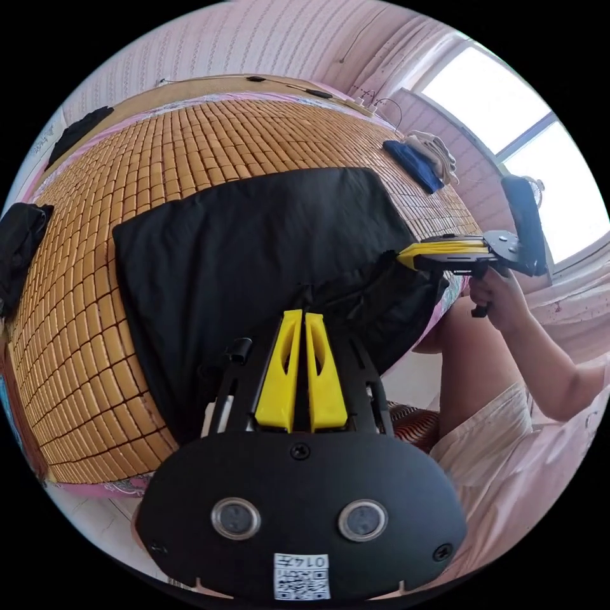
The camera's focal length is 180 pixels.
In three-dimensional space, how far apart are the surface at (388, 216) and the surface at (358, 161)? I need it in meters. Number only.
0.217

Report the depth value at the surface at (358, 161). I need it in meters. Number only.
0.356

closest to cam between the surface at (198, 356) and the surface at (441, 422)?
surface at (198, 356)

Which one is deeper in the image, the surface at (262, 399) or the surface at (374, 183)?
surface at (374, 183)

I need to know: is the surface at (219, 332) nearer the camera than the surface at (388, 216) is? True or false?
true

From the surface at (441, 422), how far is the surface at (198, 356)? I need it in meters. Number only.
0.456

How far are the surface at (374, 183) and the surface at (219, 332) from each other? I need it in meters. Number only.
0.390

